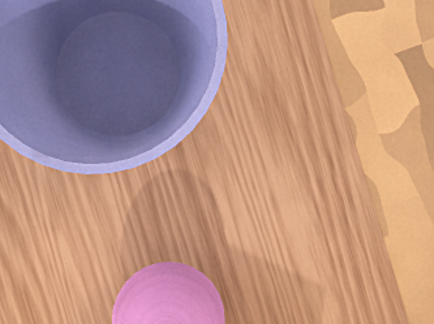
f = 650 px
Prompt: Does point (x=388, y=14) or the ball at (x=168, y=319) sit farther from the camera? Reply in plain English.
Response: Between point (x=388, y=14) and the ball at (x=168, y=319), the greater distance from the camera belongs to point (x=388, y=14).

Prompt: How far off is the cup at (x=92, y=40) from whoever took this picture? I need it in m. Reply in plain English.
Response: The camera sees the cup at (x=92, y=40) at a depth of 0.265 metres.

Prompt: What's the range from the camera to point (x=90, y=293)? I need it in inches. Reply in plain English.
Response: Looking through the camera, point (x=90, y=293) is about 10.6 inches away.

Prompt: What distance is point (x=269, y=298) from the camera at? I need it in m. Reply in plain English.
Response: In this image, the depth of point (x=269, y=298) is roughly 0.272 metres.

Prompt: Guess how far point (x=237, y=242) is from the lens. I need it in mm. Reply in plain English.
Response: The depth of point (x=237, y=242) is 271 millimetres.

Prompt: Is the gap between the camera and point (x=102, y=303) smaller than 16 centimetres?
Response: no

